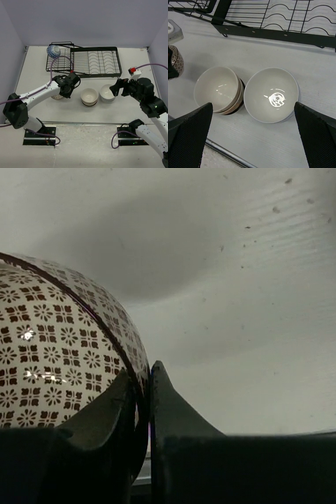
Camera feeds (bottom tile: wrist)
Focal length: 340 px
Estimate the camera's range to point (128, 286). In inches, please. approx. 9.1 in
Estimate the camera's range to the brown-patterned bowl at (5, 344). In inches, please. approx. 6.7 in
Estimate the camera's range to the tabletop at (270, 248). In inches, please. approx. 7.9 in
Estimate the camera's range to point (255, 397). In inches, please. approx. 10.3 in
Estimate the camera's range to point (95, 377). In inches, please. approx. 6.9 in
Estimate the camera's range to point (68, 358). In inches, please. approx. 7.0 in
